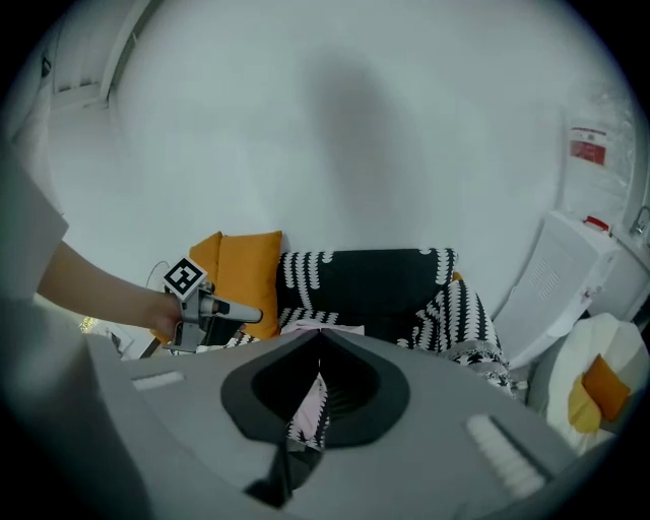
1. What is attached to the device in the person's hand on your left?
It has a square black-and-white marker attached to it.
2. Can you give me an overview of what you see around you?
I see a room with a plain white wall and a seating area covered in black-and-white patterned fabric, with mustard-coloured cushions at one end. On the left, a person's arm holds a device, and on the right there is a white boxy object near a rounded pale seat or basket holding more cushions. The grey and black parts of my own gripper fill the bottom of the view.
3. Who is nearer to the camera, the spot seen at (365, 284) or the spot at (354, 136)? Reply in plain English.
The spot at (354, 136) is nearer.
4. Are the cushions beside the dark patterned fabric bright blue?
No, those cushions are orange-yellow rather than blue.
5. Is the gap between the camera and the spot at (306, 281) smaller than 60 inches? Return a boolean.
True
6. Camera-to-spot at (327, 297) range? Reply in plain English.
About 28.1 inches from the camera.
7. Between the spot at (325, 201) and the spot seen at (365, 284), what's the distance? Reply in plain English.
About 15.0 inches apart.
